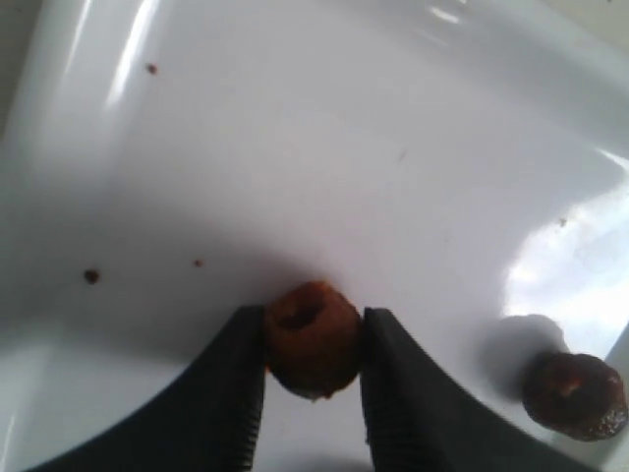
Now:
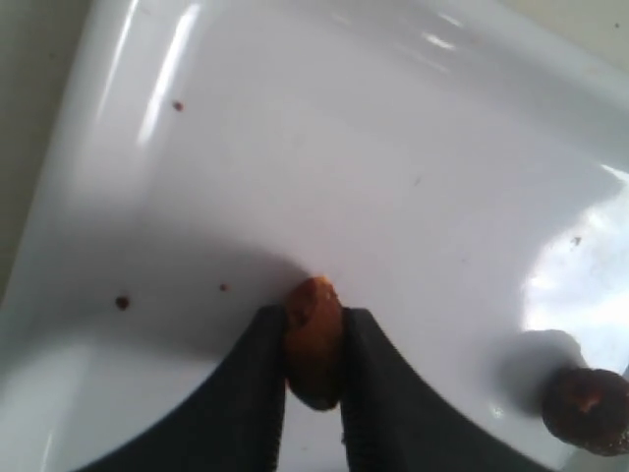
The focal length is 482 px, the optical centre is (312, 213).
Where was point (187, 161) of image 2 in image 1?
[161, 129]
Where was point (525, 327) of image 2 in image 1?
[507, 312]
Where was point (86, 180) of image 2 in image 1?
[51, 145]
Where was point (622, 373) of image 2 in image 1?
[604, 358]
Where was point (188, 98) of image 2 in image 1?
[162, 62]
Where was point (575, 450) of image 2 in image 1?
[555, 436]
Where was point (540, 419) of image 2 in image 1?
[520, 404]
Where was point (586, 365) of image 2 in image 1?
[567, 350]
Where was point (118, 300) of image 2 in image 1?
[86, 273]
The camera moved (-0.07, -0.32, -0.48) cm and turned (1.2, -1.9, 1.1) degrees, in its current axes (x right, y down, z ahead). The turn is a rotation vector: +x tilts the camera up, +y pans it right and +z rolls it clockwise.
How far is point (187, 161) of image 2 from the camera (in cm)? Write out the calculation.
Match in image 1: (161, 129)
Lens distortion: small
With the camera's turn undone = (161, 129) rotated by (-1.2, 1.9, -1.1) degrees = (177, 143)
Shift in y = 143 - 161 = -18 px
Pixels from centre = 143 - 213 = -70 px
Depth = (focal length * move down - pixels from centre * move ahead) / shift = (482 * (-0.32) - (-70) * (-0.48)) / (-18) = (-154.24 - 33.6) / (-18) = -187.84 / (-18) = 10.4 cm
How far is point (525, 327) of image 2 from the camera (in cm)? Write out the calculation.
Match in image 1: (507, 312)
Lens distortion: small
With the camera's turn undone = (507, 312) rotated by (-1.2, 1.9, -1.1) degrees = (529, 320)
Shift in y = 320 - 327 = -7 px, too small to triangulate
Estimated depth: about 13.9 cm
